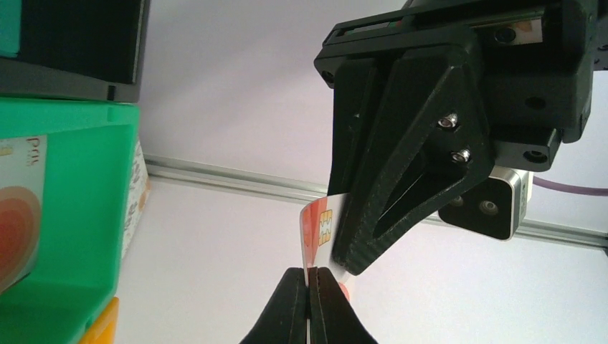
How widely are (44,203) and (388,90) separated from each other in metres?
0.188

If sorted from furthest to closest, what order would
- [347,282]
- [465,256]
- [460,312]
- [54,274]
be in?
[465,256], [460,312], [54,274], [347,282]

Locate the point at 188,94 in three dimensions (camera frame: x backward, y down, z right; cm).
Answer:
(-39.7, -10.3, -15.2)

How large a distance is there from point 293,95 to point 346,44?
0.269m

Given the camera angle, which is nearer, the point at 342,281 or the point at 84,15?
the point at 342,281

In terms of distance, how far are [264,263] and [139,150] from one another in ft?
0.787

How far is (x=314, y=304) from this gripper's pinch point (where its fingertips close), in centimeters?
2.7

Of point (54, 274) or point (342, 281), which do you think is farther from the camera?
point (54, 274)

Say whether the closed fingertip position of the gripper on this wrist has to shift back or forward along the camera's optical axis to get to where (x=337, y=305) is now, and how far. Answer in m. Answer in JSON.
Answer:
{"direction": "back", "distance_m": 0.029}

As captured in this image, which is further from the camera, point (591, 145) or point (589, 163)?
point (589, 163)

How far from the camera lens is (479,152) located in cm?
12.3

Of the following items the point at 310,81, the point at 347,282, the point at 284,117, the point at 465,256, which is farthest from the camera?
the point at 465,256

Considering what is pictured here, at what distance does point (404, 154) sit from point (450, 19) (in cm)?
5.4

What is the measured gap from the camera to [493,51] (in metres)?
0.109

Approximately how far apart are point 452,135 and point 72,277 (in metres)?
0.213

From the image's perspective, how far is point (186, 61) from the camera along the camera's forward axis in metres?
0.358

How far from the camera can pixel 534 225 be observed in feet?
2.018

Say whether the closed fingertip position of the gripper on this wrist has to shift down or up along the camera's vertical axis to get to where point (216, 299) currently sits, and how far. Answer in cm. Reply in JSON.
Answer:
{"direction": "down", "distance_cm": 13.9}

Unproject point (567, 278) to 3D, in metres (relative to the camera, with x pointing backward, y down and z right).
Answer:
(-0.599, 0.204, 0.516)

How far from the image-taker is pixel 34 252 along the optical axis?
6.62 inches

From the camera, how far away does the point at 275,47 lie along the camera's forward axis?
13.48 inches

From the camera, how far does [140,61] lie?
16.7 centimetres

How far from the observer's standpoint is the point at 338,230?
0.108 m

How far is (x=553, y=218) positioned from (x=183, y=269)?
688 millimetres

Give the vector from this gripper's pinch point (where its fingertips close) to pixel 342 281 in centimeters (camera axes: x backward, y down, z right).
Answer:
(-2.0, 0.6, 1.2)

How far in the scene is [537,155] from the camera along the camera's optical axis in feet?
0.395

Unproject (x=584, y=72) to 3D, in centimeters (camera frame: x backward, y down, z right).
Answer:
(-10.0, -3.4, 9.1)
